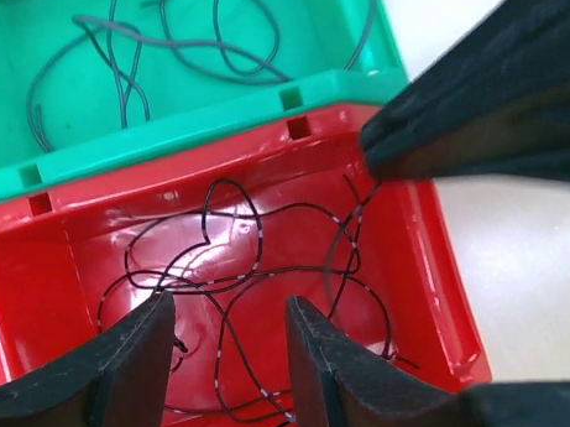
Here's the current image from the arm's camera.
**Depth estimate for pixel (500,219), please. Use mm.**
241 millimeters

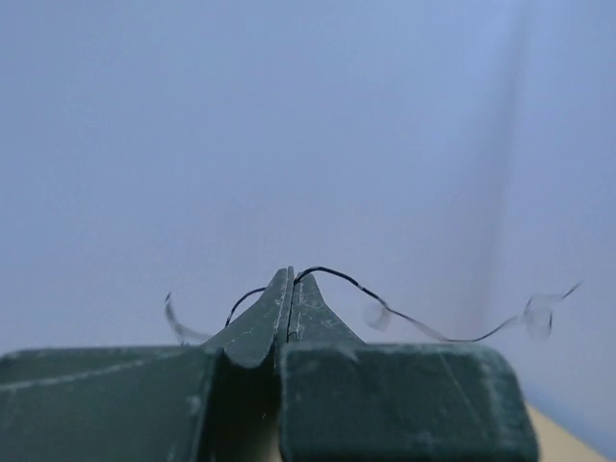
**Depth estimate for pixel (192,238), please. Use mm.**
614 millimeters

